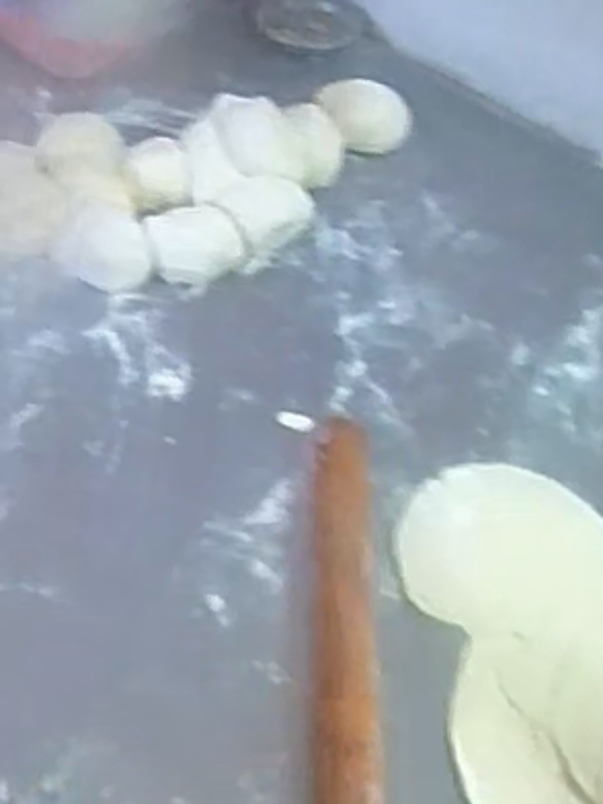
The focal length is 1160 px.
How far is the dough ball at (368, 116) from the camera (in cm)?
87.4
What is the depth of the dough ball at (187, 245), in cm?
77.1
